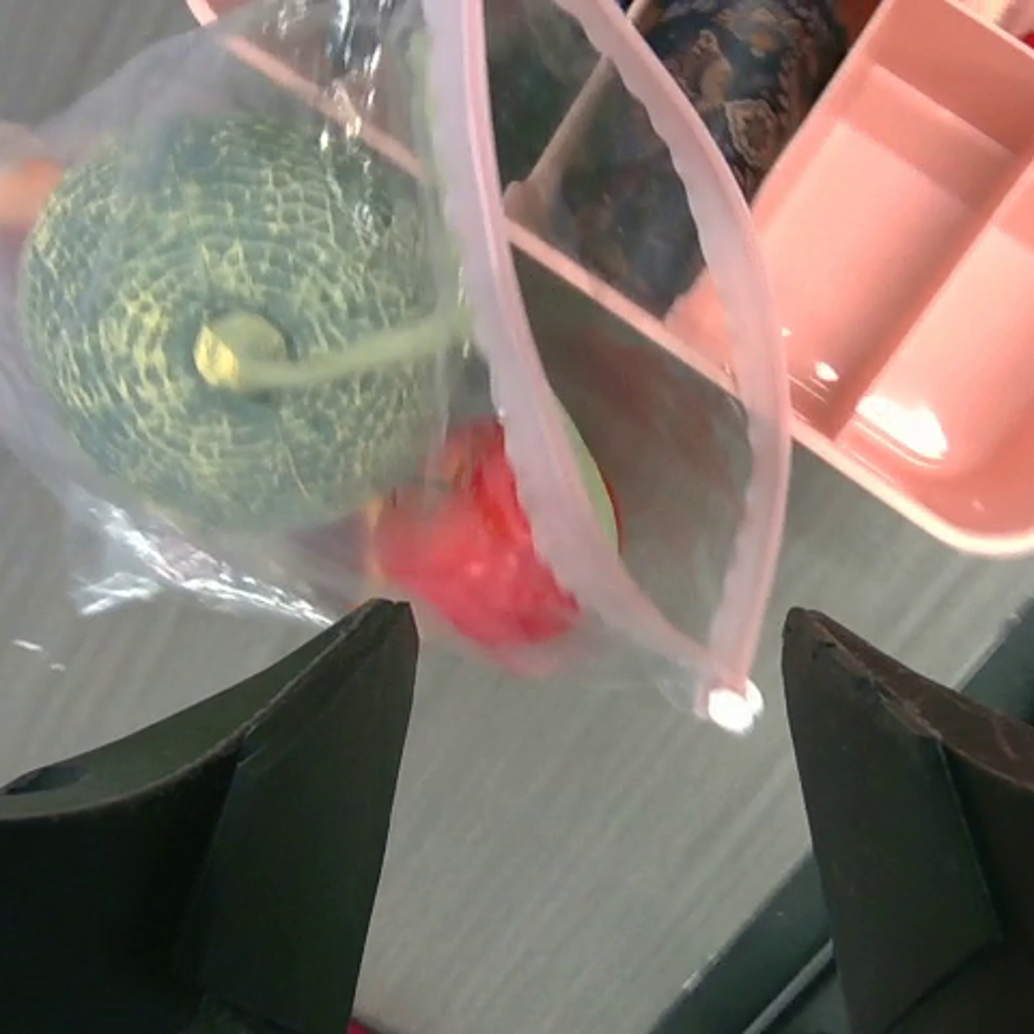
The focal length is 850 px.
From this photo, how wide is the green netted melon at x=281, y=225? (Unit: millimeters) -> Roughly 96 mm
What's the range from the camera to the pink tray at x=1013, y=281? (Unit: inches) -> Roughly 11.2 in
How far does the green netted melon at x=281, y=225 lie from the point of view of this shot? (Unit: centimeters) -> Roughly 20.0 cm
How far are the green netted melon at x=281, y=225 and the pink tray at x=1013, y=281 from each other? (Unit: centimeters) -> Roughly 23.0 cm
